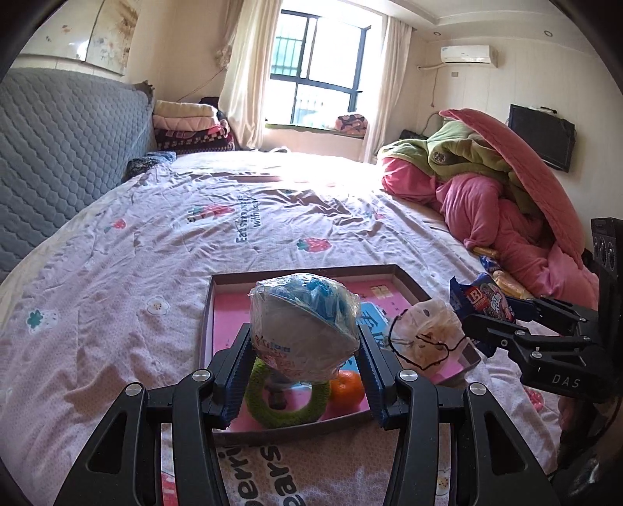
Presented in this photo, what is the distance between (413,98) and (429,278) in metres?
3.474

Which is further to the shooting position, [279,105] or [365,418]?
[279,105]

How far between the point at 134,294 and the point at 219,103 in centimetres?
254.6

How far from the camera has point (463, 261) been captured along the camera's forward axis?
508 millimetres

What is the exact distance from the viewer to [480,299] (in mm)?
147

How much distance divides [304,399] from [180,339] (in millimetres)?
160

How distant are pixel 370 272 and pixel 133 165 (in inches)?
48.67

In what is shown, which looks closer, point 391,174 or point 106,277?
point 106,277

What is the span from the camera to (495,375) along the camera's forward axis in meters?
0.237

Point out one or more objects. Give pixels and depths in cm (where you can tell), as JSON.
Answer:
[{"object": "green ring", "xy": [286, 405]}, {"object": "plastic-wrapped ball toy", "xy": [302, 331], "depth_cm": 8.9}, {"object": "pink strawberry-print bedsheet", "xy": [234, 218], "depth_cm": 52.4}, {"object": "pink-lined tray", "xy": [312, 273]}]

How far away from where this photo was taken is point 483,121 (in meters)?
0.531

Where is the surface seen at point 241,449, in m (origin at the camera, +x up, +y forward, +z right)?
(-0.157, 0.157, -0.057)

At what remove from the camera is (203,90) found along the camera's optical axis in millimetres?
1862

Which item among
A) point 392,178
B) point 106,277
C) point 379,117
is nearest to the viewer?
point 106,277

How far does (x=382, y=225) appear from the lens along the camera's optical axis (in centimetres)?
60.8

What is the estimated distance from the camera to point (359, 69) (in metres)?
2.704

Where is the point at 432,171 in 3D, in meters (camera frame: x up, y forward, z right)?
(0.405, 0.859, 0.523)

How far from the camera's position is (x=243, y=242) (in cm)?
45.8
